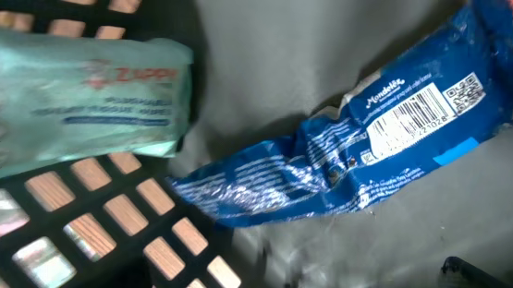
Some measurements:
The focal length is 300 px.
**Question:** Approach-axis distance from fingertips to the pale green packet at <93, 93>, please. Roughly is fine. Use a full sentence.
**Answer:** Measured along the approach axis, the fingertips are short of the pale green packet at <93, 93> by 3 in.

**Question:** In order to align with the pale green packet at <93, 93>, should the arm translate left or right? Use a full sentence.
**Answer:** To grasp the pale green packet at <93, 93>, the jaws have to slide left.

